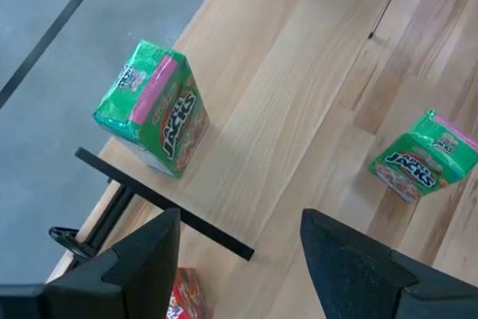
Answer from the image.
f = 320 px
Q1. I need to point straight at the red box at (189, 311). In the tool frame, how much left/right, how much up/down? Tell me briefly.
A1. Shift 3.9 cm to the left and 19.9 cm down.

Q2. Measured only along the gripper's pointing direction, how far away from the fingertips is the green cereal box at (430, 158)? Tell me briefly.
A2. Looks like 22.4 cm.

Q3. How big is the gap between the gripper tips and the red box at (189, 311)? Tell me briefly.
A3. 26.0 cm in a straight line.

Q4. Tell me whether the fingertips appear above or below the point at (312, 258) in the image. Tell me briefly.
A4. The fingertips appear above the point at (312, 258) in the image.

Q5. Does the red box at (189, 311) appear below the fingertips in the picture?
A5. Yes.

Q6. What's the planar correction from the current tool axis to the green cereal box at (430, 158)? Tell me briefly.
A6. You'd move 22.1 cm to the right and 4.8 cm down.

